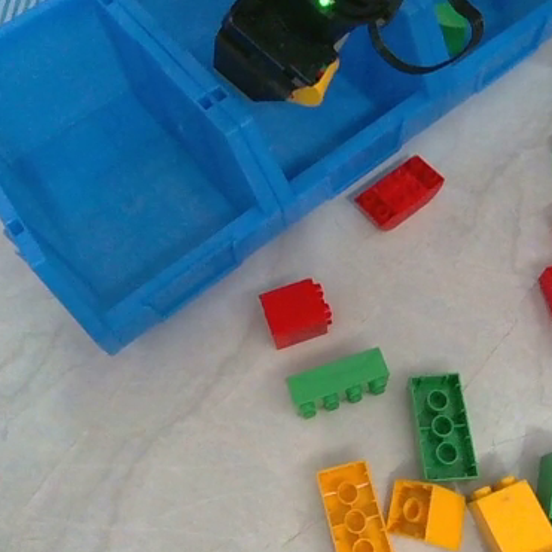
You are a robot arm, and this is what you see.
### At a 0.5 inches opening, is the long green brick located at (444,436) narrow enough for the gripper fingers?
no

### Looking at this image, is the long green brick located at (444,436) placed to the right or the left of the blue bin located at (133,176)?
right

### Which vertical direction in the image is the blue bin located at (133,176) from the long green brick located at (444,436)? Answer up or down.
up

